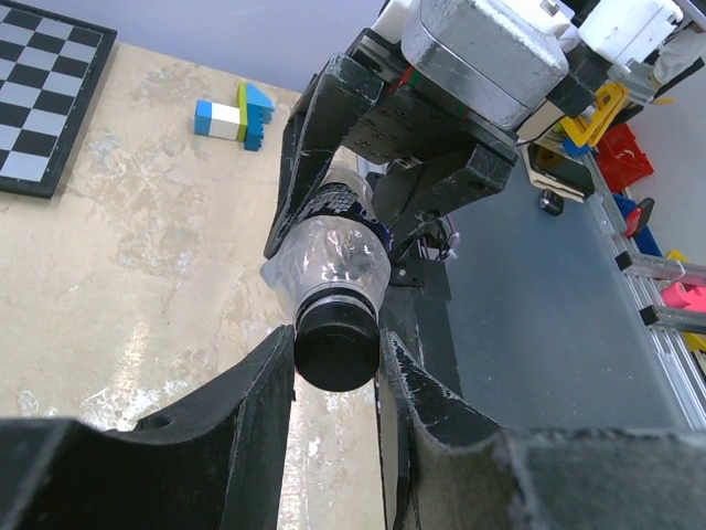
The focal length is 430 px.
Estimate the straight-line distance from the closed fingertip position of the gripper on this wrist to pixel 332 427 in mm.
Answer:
336

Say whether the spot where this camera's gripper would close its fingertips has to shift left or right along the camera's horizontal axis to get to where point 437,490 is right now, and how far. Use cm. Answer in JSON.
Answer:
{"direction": "right", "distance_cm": 1.7}

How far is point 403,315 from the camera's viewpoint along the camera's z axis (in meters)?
0.556

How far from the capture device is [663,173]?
2.268 metres

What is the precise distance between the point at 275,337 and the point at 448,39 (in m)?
0.097

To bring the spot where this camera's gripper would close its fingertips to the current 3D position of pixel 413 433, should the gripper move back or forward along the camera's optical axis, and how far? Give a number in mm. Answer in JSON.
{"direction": "back", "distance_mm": 75}

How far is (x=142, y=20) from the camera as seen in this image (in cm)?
63.2

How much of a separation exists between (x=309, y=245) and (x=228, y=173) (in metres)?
0.450

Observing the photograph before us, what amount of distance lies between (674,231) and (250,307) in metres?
2.394

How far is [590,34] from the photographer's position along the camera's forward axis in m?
0.119

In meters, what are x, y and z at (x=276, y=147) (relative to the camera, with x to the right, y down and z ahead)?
(-0.125, -0.180, 0.641)

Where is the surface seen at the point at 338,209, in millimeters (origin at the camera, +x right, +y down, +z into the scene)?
(-10, -26, 189)

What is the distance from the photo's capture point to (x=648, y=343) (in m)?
0.703

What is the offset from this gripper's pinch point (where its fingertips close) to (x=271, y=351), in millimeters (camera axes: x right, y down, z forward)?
(-16, -1, -29)

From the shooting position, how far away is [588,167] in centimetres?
94.3

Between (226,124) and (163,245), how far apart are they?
0.205 meters

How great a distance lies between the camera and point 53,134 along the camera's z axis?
1.612 ft

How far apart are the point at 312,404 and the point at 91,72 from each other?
51.6 centimetres

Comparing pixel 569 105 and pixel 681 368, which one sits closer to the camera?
pixel 569 105

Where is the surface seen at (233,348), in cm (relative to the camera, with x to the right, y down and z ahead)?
(-13.5, 8.5, 45.7)

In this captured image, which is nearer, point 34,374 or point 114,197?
point 34,374

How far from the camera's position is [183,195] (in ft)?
1.755

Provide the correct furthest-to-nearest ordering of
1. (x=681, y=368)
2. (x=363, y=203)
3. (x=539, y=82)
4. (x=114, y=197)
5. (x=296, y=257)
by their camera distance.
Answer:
(x=681, y=368)
(x=114, y=197)
(x=363, y=203)
(x=296, y=257)
(x=539, y=82)

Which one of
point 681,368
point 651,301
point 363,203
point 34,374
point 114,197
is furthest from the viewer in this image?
point 651,301

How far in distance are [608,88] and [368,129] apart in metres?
0.917

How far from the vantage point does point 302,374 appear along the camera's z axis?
5.65 inches

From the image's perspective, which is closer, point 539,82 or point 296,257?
point 539,82
